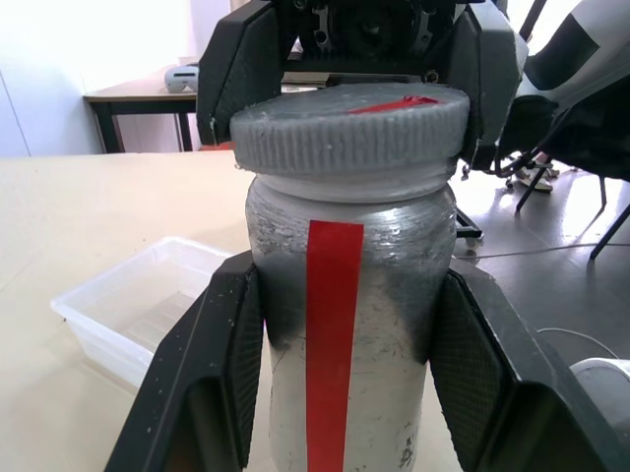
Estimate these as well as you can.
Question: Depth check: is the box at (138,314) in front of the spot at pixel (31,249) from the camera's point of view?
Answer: Yep.

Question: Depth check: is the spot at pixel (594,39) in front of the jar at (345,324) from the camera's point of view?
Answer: Nope.

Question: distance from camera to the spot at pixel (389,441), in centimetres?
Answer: 9.1 cm.

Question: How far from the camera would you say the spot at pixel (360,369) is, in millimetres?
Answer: 80 mm.

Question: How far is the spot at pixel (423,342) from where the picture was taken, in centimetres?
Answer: 8.4 cm.

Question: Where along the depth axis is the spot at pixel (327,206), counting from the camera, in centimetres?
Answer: 6.8 cm.

